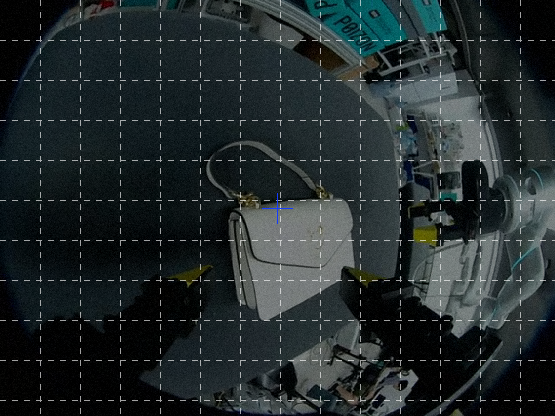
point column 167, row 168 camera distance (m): 0.182
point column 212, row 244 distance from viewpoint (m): 0.213
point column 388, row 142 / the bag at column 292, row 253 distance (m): 0.667
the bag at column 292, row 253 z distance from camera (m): 0.213
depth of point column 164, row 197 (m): 0.180
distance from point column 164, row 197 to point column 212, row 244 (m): 0.082
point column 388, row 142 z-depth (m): 0.614
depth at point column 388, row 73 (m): 2.356
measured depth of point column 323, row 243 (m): 0.247
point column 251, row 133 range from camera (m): 0.251
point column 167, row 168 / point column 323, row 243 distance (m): 0.223
